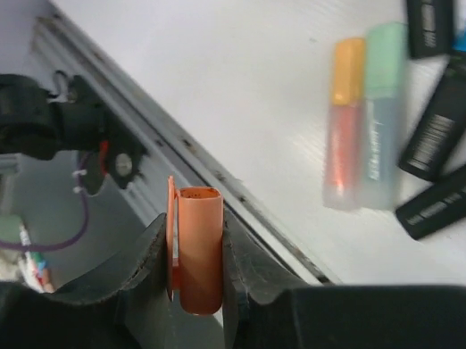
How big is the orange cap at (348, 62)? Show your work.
True size ≈ 4.3 cm
Edge pixels: (346, 104), (350, 38)
Apparent size = √((350 - 346)² + (104 - 38)²) = 66 px
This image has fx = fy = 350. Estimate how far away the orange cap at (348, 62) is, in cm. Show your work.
Depth = focal length · true size / apparent size = 350 · 4.3 / 66 = 22.8 cm
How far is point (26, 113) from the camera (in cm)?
36.5
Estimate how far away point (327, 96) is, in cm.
26.0
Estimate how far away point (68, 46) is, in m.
0.54
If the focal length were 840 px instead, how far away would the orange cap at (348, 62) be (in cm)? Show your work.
Depth = focal length · true size / apparent size = 840 · 4.3 / 66 = 54.7 cm
